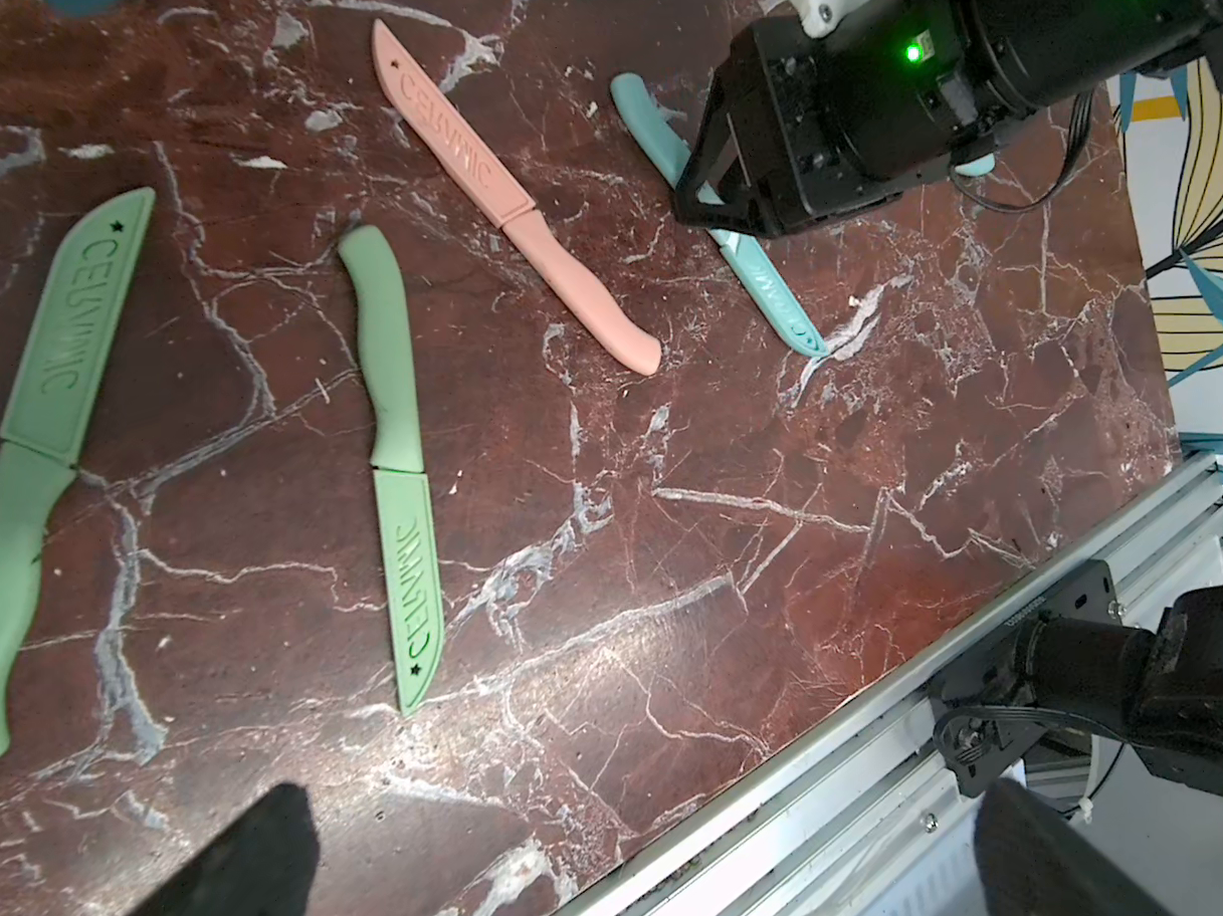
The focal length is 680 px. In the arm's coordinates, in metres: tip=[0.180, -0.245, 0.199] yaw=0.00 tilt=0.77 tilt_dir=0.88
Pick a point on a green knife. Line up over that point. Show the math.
Green knife: pixel (56, 381)
Where the gripper would land: (378, 616)
Offset right in the picture ≈ -0.098 m
Offset up in the picture ≈ 0.075 m
Picture right, in the arm's axes = (cos(yaw), sin(yaw)) = (cos(0.00), sin(0.00)) = (1.000, 0.000)
Picture up, in the arm's axes = (-sin(yaw), cos(yaw)) = (0.000, 1.000)
Move = offset right · picture right + offset up · picture up = -0.098 · (1.000, 0.000) + 0.075 · (0.000, 1.000) = (-0.098, 0.075) m
New position = tip + move = (0.180, -0.245) + (-0.098, 0.075) = (0.082, -0.170) m
Distance to move = √((-0.098)² + 0.075²) = 0.123 m
Already lined up (within 0.02 m)? 0.123 ≥ 0.02, so no
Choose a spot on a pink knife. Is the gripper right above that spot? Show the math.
Pink knife: pixel (412, 91)
Where the gripper would land: (378, 616)
Offset right in the picture ≈ 0.004 m
Offset up in the picture ≈ 0.192 m
Picture right, in the arm's axes = (cos(yaw), sin(yaw)) = (cos(0.00), sin(0.00)) = (1.000, 0.000)
Picture up, in the arm's axes = (-sin(yaw), cos(yaw)) = (0.000, 1.000)
Move = offset right · picture right + offset up · picture up = 0.004 · (1.000, 0.000) + 0.192 · (0.000, 1.000) = (0.004, 0.192) m
New position = tip + move = (0.180, -0.245) + (0.004, 0.192) = (0.184, -0.053) m
Distance to move = √(0.004² + 0.192²) = 0.192 m
Lined up (within 0.02 m)? 0.192 ≥ 0.02, so no
